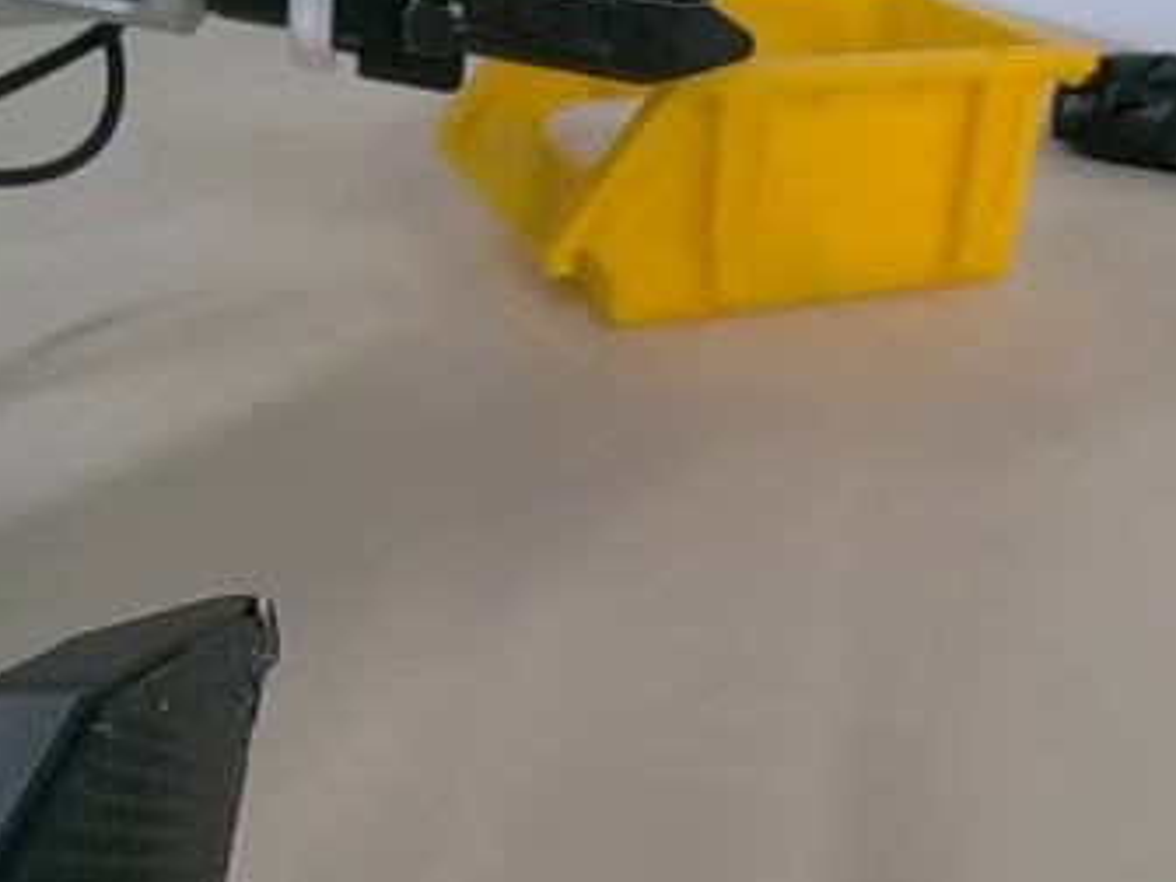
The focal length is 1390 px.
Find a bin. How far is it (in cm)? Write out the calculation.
Pixel: (789, 173)
Edge pixels: (471, 179), (1044, 106)
Span in the image = √((1044 − 471)² + (179 − 106)²) = 578 px
Real span ≈ 18.2 cm
Distance from the camera = focal length × real span / span in the image = 1390 × 18.2 / 578 = 43.8 cm
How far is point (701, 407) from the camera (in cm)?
37.9
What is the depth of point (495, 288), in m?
0.440
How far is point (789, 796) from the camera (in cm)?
24.9
